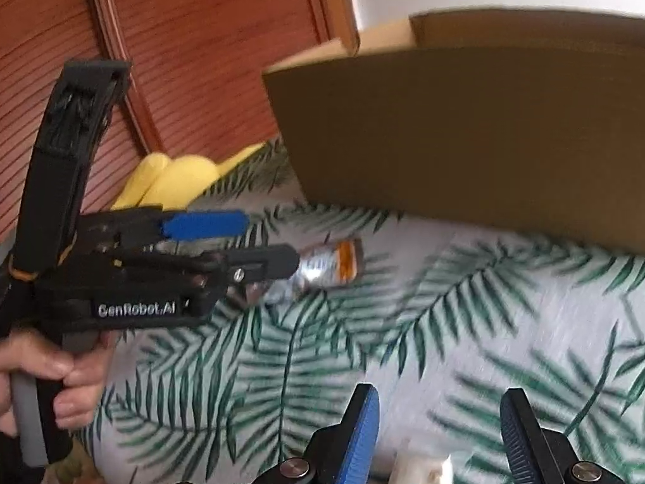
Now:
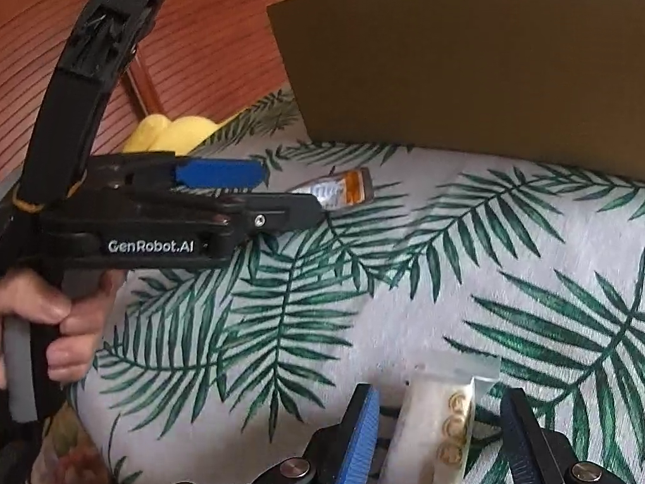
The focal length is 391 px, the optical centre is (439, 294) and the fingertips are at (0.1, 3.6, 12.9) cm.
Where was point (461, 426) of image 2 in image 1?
out of view
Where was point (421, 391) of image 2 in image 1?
[407, 465]
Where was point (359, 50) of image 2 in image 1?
[351, 122]
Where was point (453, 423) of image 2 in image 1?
out of view
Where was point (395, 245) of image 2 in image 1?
[385, 322]
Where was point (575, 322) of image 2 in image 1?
[544, 399]
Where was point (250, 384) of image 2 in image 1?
[258, 449]
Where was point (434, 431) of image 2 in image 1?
out of view
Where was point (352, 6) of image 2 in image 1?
[344, 77]
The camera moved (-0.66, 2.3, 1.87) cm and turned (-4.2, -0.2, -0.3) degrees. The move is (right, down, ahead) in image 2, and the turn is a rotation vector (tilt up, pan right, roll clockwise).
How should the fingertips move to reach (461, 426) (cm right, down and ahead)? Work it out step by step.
Match in image 1: out of view, so can't triangulate
Estimated depth ≈ 11.1 cm
Right of the camera ≈ 0.7 cm
Down from the camera ≈ 3.9 cm
From the fingertips = (right, down, depth) - fingertips = (0.7, 3.9, 11.1) - (0.1, 3.6, 12.9) = (0.6, 0.3, -1.8) cm
Between the fingers? yes
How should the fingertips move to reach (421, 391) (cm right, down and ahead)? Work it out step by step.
Match in image 1: (407, 465)
Lens distortion: too large to triangulate
Estimated depth ≈ 12.1 cm
Right of the camera = (x - centre x) × depth / focal length = (421 - 439) × 12.1 / 391 = -0.6 cm
Down from the camera = (y - centre y) × depth / focal length = (391 - 294) × 12.1 / 391 = 3.0 cm
From the fingertips = (right, down, depth) - fingertips = (-0.6, 3.0, 12.1) - (0.1, 3.6, 12.9) = (-0.7, -0.6, -0.8) cm
Between the fingers? yes
